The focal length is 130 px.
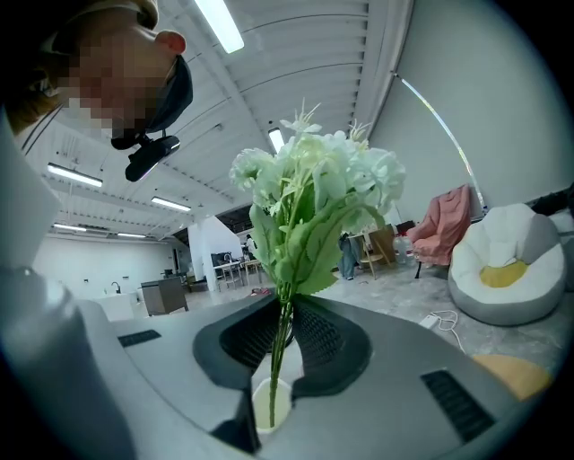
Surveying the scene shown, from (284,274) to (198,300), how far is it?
426.8 centimetres

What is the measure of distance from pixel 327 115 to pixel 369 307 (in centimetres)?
311.0

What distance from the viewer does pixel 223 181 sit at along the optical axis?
10.940 ft

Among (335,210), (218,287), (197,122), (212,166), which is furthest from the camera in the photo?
(218,287)

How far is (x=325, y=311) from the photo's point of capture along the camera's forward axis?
0.068 m

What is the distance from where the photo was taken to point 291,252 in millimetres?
91

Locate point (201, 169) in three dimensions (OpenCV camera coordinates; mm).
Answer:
(-1892, -1317, 2603)

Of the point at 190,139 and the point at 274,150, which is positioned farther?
the point at 274,150

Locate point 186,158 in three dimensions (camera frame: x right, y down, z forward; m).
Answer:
(-1.948, -1.372, 2.145)

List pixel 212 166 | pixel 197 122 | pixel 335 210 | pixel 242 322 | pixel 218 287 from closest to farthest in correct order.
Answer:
pixel 242 322 → pixel 335 210 → pixel 197 122 → pixel 212 166 → pixel 218 287

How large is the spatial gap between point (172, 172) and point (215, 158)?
97.3 cm

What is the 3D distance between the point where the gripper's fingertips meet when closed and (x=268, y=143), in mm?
2988

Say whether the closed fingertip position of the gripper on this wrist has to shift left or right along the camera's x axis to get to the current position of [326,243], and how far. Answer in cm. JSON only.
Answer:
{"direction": "right", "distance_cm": 3.5}

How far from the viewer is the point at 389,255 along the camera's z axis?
7.013ft

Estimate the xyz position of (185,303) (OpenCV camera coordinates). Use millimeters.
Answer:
(-1870, 1380, 1986)

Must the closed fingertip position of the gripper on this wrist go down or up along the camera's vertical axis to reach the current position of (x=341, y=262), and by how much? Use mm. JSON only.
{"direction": "down", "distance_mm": 557}

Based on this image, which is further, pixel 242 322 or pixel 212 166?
pixel 212 166

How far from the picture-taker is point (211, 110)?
145.4cm

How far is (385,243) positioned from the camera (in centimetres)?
219.3

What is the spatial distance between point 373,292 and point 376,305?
325 mm

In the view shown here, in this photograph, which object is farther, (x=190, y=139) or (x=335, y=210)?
(x=190, y=139)

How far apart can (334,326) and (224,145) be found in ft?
9.675

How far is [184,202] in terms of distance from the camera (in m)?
3.546

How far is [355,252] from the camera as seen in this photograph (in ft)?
7.401

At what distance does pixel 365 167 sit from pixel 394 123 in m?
2.787

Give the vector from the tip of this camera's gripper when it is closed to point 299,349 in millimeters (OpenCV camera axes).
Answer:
(106, 894, 746)

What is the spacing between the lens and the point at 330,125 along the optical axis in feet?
7.761
